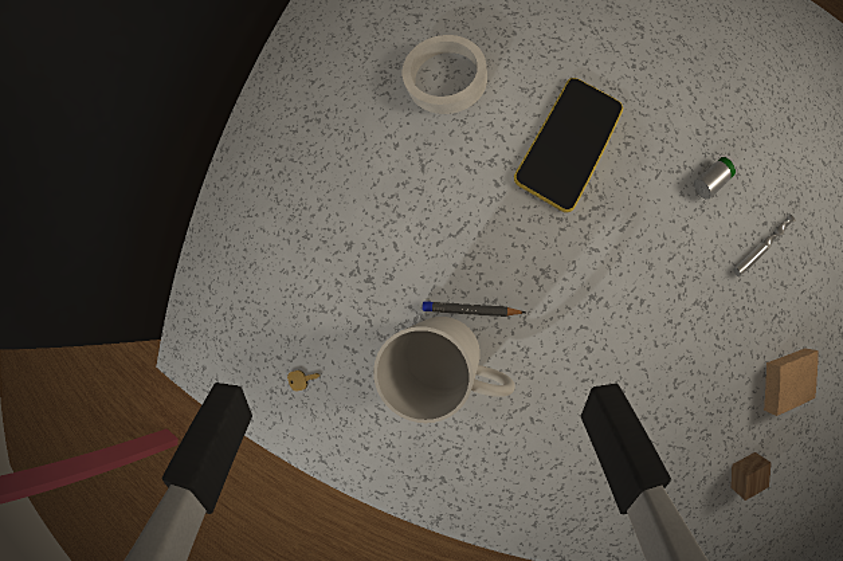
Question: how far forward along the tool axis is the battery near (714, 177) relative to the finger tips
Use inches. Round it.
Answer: approx. 9 inches

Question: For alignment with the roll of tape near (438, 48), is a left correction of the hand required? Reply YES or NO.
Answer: NO

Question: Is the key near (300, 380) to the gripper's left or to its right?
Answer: left

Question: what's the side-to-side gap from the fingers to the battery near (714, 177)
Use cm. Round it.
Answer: right by 31 centimeters

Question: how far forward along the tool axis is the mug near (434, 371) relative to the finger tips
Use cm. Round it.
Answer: approx. 22 centimeters

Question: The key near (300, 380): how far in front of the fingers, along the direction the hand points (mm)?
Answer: approx. 242 millimeters

